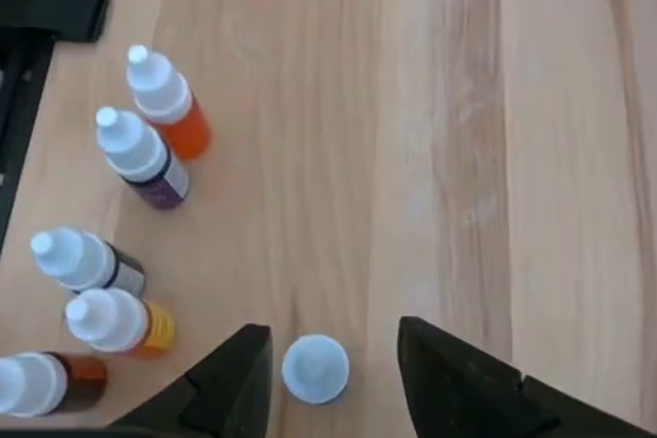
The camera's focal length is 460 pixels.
Based on this wrist cam shot, is the white-capped bottle located at (78, 259) left of where the TCP is now? Write 1 for yes and 0 for no.
=> 1
How far does the hand have to reach forward to get level with the white-capped bottle located at (78, 259)?
=> 22 mm
Going by the picture from the wrist, should the gripper shift up or shift down to point at the white-capped bottle located at (78, 259)?
=> up
